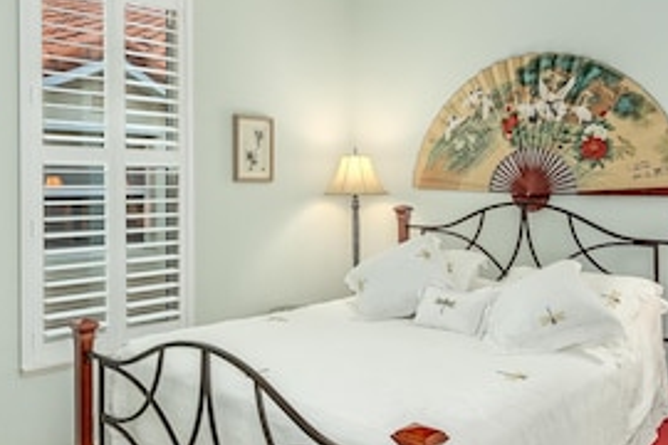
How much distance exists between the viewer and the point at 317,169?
15.4ft

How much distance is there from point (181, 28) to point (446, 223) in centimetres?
198

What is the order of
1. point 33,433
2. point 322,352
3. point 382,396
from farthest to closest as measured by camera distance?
point 33,433
point 322,352
point 382,396

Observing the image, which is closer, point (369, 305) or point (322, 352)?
point (322, 352)

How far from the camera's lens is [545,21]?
3.93m

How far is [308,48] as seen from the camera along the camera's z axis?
4570 millimetres

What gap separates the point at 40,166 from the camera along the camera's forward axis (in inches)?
128

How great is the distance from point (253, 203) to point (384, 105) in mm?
1159

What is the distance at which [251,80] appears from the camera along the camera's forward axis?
4.23 meters

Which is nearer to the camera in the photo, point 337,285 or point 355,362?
point 355,362

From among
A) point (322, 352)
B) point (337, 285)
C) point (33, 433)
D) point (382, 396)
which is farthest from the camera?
point (337, 285)

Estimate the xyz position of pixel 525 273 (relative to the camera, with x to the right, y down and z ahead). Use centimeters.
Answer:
(91, 24, 347)

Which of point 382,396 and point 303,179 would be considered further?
point 303,179

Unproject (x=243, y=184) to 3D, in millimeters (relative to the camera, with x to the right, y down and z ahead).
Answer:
(-561, -239, 4213)

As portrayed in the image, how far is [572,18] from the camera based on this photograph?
151 inches

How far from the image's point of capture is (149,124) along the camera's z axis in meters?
3.71

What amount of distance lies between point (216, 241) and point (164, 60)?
108cm

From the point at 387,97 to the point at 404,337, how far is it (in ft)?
6.85

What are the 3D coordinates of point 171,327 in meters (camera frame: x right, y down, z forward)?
(-0.91, 0.58, 3.87)

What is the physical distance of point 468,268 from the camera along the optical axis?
143 inches

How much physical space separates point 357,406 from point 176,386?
705 millimetres

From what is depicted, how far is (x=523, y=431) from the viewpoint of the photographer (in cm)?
219

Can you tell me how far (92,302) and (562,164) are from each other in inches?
102
